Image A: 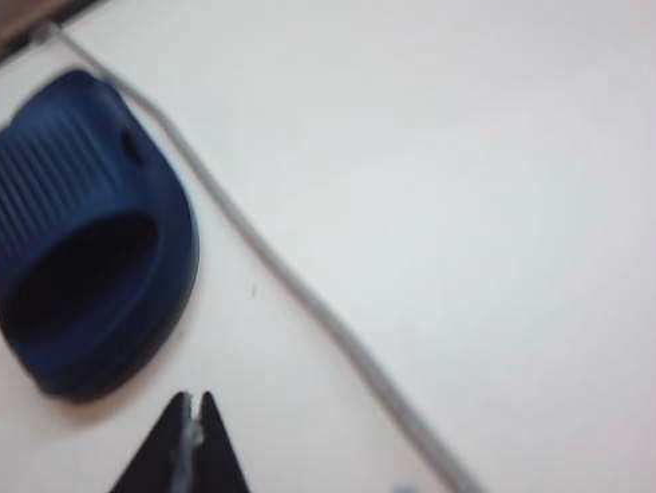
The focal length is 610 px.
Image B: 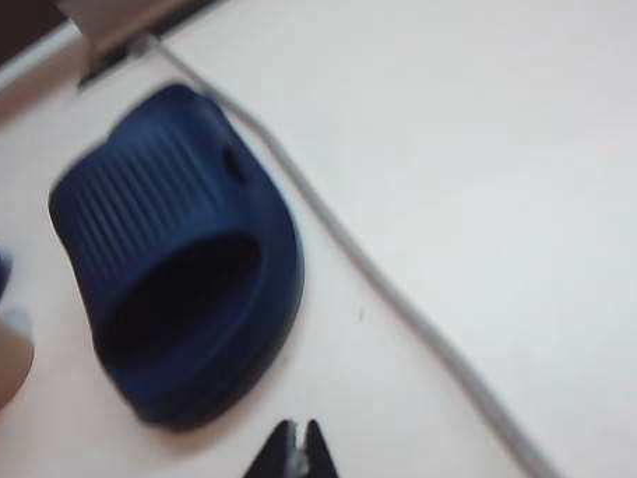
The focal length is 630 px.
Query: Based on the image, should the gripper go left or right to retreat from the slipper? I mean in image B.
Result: right
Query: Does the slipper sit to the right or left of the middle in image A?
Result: left
